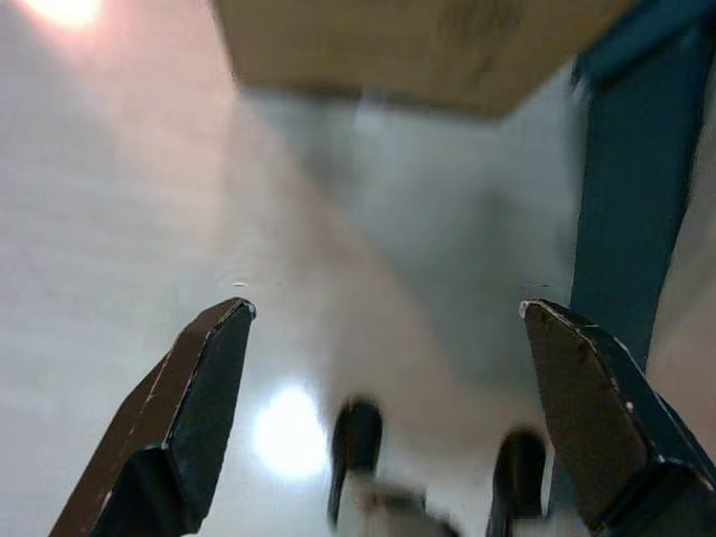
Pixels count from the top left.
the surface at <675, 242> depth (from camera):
52.7 centimeters.
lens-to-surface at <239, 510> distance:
60.8 centimeters.
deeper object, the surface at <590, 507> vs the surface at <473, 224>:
The surface at <473, 224>.
